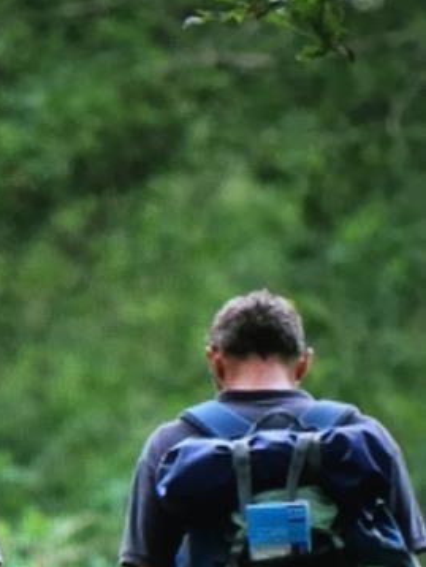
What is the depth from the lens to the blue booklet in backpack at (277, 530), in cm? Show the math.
Edges: (243, 529), (311, 529)
Physical span across the line of sight ≈ 16.2 cm
Span in the image = 311 − 243 = 68 px
Focal length ≈ 5240 px
Depth = focal length × physical span / span in the image = 5240 × 16.2 / 68 = 1248.4 cm
